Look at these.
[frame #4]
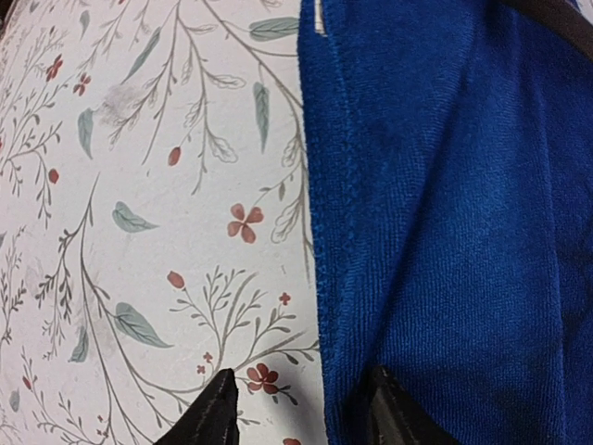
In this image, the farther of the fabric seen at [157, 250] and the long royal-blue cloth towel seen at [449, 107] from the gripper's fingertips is the long royal-blue cloth towel.
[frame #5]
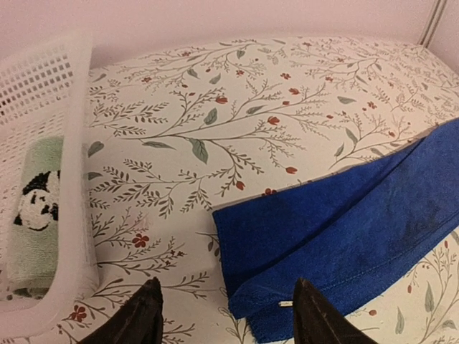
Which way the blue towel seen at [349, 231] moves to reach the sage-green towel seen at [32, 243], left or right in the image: left.
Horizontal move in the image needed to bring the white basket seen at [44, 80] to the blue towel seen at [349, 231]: right.
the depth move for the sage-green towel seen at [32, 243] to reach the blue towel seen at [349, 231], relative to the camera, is farther
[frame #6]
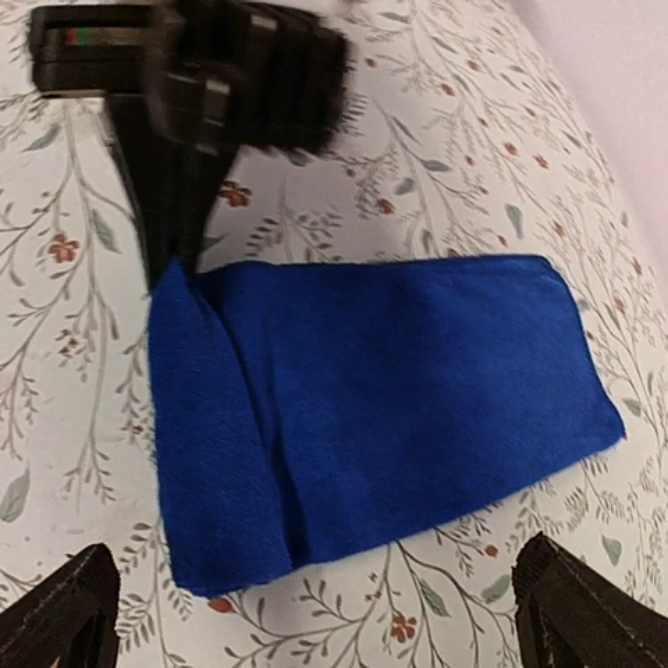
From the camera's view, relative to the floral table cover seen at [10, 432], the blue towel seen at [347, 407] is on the right.
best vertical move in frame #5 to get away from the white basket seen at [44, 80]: down
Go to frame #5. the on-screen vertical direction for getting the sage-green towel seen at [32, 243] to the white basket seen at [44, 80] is up
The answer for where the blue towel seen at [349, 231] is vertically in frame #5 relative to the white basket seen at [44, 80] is down.
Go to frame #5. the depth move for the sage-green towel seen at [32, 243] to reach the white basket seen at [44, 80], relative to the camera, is farther
